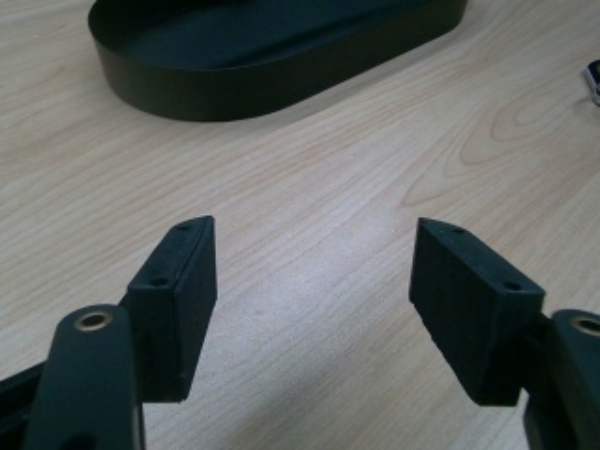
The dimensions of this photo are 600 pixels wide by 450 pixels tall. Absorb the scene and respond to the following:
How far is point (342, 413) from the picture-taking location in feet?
0.427

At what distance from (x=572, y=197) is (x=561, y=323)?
0.157 metres

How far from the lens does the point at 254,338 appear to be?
0.144m

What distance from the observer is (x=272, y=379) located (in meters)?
0.135

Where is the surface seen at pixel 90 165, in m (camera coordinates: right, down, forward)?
(-0.105, -0.030, 0.198)

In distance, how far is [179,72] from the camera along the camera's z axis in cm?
20.2

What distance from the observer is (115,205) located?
0.597 feet

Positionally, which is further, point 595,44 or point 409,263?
point 595,44

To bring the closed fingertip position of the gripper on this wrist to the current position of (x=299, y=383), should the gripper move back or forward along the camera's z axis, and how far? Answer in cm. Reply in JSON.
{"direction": "forward", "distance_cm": 2.2}

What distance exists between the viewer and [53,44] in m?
0.278

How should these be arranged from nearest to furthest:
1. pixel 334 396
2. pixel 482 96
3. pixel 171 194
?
pixel 334 396 → pixel 171 194 → pixel 482 96

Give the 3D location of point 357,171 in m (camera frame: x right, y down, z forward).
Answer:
(0.028, -0.026, 0.202)

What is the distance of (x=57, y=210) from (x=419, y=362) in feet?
0.540

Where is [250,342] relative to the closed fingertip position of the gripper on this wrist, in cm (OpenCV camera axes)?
(-2.0, 3.4, 3.0)

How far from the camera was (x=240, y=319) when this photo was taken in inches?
5.85

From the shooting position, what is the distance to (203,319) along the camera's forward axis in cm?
8.9

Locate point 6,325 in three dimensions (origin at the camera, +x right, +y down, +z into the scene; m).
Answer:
(-0.108, 0.037, 0.142)

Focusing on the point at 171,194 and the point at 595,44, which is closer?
the point at 171,194

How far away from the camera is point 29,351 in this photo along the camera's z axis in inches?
5.36

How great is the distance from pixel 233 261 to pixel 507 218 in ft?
0.402

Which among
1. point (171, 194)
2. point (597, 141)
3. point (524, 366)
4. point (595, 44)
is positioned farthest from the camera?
point (595, 44)

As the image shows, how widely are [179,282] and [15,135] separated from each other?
200 mm

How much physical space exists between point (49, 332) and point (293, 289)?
0.297 feet

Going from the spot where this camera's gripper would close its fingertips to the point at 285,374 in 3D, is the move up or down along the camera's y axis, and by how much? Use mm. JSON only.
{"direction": "down", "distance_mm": 43}

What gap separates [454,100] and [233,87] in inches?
5.17

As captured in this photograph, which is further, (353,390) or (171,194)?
(171,194)

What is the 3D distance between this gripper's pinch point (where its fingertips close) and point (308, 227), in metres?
0.065
